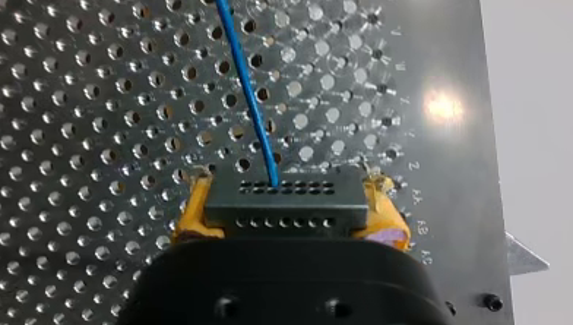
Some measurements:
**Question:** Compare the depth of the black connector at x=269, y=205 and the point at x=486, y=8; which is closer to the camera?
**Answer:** That would be the black connector at x=269, y=205.

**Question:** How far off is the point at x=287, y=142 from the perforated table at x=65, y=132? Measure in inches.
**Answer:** Looks like 5.4 inches.

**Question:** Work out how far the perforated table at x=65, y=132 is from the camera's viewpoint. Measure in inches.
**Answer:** The perforated table at x=65, y=132 sits about 10.6 inches away.

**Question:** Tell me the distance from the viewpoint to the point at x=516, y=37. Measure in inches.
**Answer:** It's 10.4 inches away.

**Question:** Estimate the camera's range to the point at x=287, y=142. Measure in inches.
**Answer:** Somewhere near 10.5 inches.

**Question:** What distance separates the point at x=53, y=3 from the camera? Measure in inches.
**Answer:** It's roughly 10.1 inches from the lens.

